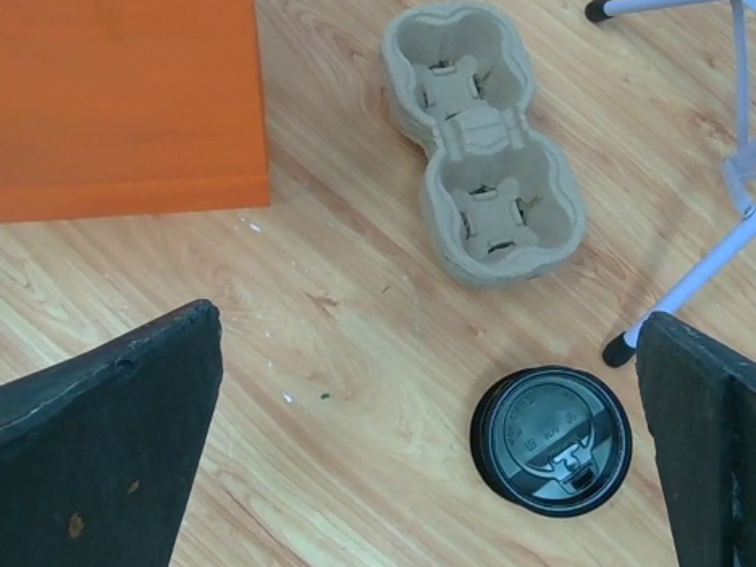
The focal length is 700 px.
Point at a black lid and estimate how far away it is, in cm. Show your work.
Location: (550, 419)
Opposite edges: (472, 441), (630, 441)
Size in pixels = 630 - 472 = 158 px
Physical size ≈ 10.1 cm
Depth = focal length · physical size / size in pixels = 700 · 10.1 / 158 = 44.7 cm
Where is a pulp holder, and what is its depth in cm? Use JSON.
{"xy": [503, 201], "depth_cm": 52.2}
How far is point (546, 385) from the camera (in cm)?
44.9
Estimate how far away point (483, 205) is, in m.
0.519
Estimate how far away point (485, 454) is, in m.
0.443
